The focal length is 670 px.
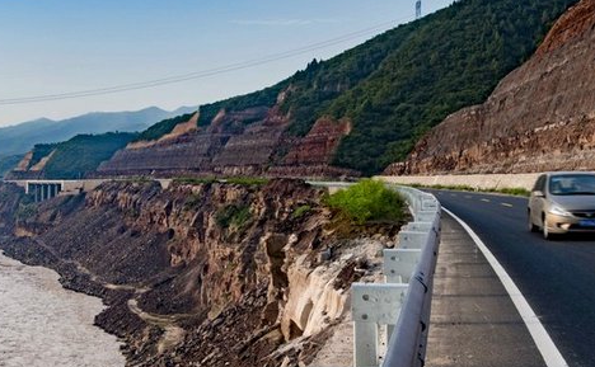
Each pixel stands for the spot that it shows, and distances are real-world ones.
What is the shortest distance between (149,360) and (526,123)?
36.2m

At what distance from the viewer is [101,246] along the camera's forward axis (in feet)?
236

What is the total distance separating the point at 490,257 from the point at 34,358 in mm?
27916

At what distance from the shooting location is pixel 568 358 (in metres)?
5.56

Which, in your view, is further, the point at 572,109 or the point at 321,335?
the point at 572,109

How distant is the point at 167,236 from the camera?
206 feet

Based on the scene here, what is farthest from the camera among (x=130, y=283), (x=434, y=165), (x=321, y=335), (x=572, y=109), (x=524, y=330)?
(x=434, y=165)

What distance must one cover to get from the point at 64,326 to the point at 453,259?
33.9 metres

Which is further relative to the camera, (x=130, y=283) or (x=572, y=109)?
(x=130, y=283)

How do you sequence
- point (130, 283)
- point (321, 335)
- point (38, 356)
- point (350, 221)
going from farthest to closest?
point (130, 283)
point (38, 356)
point (350, 221)
point (321, 335)

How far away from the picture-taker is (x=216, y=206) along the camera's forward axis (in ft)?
176

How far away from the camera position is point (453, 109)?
78349 millimetres

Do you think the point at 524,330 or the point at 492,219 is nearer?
the point at 524,330

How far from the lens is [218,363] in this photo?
19356 mm

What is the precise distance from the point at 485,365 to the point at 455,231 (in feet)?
39.4

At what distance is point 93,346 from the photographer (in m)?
35.8

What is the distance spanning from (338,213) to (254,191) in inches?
1107

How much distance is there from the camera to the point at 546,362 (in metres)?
5.47

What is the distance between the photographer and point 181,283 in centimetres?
4810

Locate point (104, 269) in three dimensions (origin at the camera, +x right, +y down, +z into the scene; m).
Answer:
(-17.82, 7.96, 62.33)

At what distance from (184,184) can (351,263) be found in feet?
196

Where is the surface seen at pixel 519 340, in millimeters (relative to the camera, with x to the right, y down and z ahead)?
(2015, 1429, 6191)

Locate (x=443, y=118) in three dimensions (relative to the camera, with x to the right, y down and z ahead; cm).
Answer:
(1679, -752, 7756)
